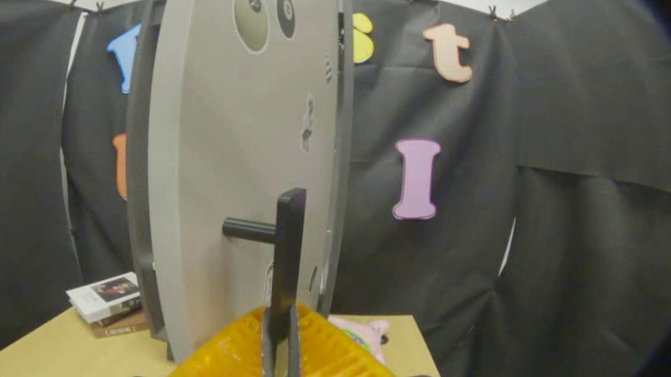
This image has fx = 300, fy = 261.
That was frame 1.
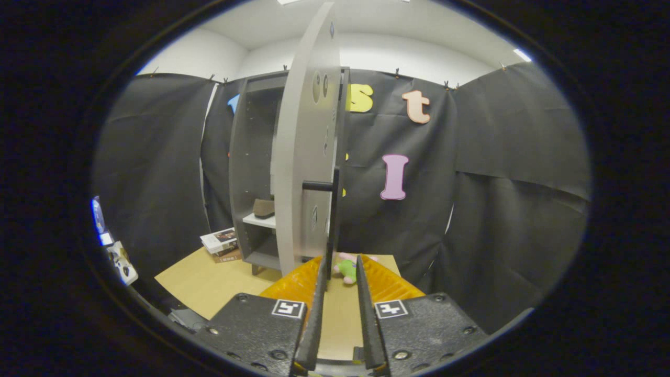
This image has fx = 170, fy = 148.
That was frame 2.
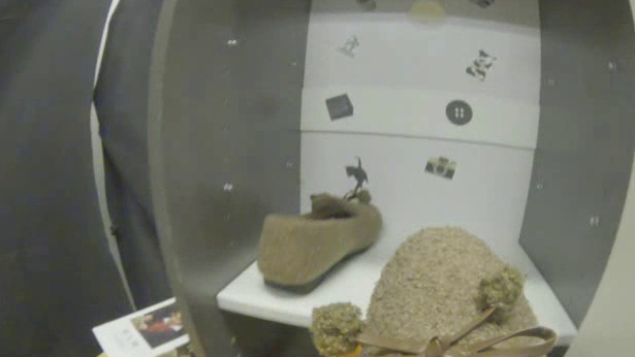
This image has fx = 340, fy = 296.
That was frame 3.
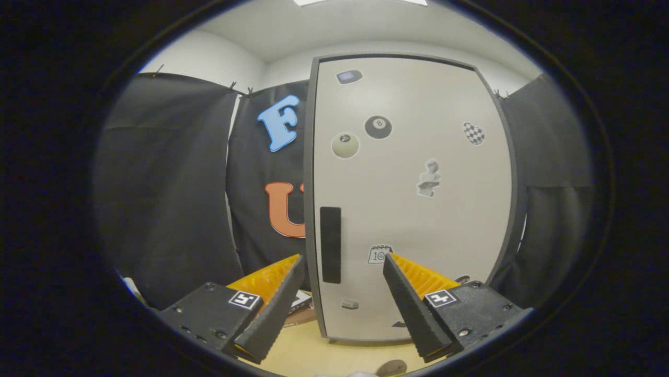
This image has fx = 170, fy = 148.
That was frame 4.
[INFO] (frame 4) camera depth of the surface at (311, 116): 0.271 meters.
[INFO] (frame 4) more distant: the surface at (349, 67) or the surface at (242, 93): The surface at (242, 93).
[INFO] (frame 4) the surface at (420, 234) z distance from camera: 0.241 meters.
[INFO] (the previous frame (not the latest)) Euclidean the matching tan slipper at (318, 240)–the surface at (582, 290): 0.251 meters.
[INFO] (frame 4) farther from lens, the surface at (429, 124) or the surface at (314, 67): The surface at (314, 67).
